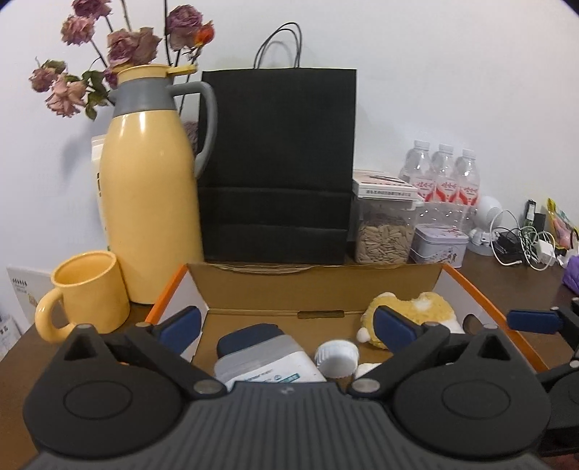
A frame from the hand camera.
* **the surface at [97, 338] depth:** 72 mm
* **more remote of the surface at [208, 363] and the surface at [179, 119]:** The surface at [179, 119]
* **the surface at [406, 257] vs the surface at [236, 294] closest:** The surface at [236, 294]
